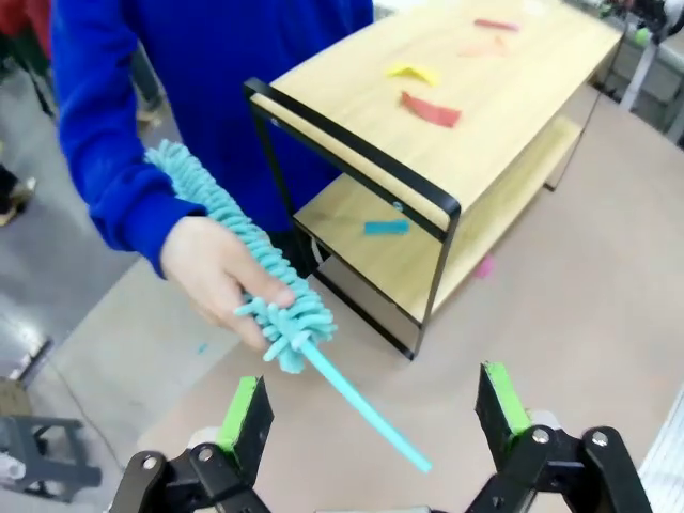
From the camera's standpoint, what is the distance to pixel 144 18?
36.3cm

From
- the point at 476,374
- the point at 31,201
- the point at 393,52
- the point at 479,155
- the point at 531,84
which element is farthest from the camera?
the point at 31,201

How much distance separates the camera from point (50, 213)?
2010 mm

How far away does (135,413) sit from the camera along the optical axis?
1.418 meters

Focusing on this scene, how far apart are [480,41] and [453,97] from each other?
10.1 centimetres

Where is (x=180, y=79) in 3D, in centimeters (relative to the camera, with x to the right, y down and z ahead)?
(-22.3, -24.9, 45.5)

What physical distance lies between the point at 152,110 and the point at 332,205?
2.287 meters

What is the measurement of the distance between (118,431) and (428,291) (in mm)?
1616

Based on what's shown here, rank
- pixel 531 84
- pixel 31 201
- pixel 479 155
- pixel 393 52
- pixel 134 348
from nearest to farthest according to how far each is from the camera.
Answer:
pixel 479 155 → pixel 531 84 → pixel 393 52 → pixel 134 348 → pixel 31 201

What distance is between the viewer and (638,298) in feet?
1.688

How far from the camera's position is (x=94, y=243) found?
1844 millimetres

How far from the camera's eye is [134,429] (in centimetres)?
138.4

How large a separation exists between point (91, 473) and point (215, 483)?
178.1 cm

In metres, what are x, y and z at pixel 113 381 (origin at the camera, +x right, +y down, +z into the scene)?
(-1.050, 0.539, 1.497)

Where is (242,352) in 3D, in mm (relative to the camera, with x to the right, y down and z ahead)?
(-152, 133, 554)

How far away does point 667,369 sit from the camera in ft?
1.485

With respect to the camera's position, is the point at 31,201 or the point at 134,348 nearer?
the point at 134,348

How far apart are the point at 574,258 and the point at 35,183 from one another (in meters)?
3.150

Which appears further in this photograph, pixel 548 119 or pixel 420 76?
pixel 420 76

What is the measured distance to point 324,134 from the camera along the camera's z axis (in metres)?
0.264

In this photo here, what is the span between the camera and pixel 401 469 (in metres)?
0.457

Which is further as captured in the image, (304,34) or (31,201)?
(31,201)

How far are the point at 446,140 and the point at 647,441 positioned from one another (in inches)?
21.54
